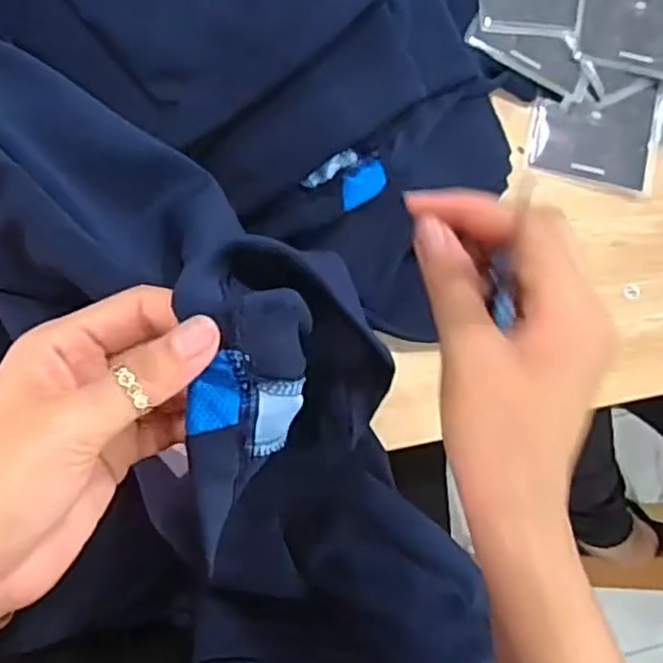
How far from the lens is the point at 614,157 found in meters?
0.512

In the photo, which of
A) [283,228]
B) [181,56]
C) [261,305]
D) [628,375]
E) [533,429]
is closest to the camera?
[261,305]

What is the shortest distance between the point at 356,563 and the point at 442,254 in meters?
0.232

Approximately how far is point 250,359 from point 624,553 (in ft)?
2.468

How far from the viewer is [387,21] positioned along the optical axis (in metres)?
0.408

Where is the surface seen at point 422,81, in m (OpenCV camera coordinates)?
(0.052, -0.150, 0.423)

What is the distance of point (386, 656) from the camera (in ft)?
1.400

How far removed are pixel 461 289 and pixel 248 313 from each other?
0.084 m

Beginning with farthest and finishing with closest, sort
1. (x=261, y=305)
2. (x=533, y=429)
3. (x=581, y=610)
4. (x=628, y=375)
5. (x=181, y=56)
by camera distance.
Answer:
(x=628, y=375), (x=181, y=56), (x=581, y=610), (x=533, y=429), (x=261, y=305)

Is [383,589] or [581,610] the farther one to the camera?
[383,589]

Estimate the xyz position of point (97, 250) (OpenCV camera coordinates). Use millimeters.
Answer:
(-106, -37, 303)

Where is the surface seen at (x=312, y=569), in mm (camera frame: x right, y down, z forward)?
(-13, 143, 422)

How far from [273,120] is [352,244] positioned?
8.8cm

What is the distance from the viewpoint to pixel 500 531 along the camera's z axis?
26.8 centimetres

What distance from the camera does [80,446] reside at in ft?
0.680

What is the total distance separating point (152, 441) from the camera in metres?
0.266

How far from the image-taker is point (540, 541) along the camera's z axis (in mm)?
268

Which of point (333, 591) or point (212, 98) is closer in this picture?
point (212, 98)

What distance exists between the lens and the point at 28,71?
310 mm

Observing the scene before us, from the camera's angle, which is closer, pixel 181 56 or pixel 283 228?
pixel 181 56

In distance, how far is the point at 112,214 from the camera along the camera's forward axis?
0.310m

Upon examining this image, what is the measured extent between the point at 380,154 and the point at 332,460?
0.593 ft

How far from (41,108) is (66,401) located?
170 millimetres
